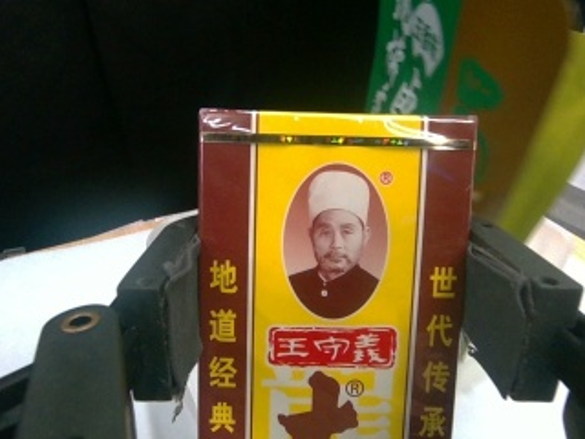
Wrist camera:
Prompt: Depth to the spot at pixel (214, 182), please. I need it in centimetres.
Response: 8.5

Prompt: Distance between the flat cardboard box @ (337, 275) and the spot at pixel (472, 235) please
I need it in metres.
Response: 0.032

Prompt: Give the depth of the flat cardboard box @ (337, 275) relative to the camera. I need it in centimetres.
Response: 8.8

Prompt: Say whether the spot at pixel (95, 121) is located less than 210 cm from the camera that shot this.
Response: Yes.

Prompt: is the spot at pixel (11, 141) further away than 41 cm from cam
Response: Yes.

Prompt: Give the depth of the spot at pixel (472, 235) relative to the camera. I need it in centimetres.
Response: 9.0

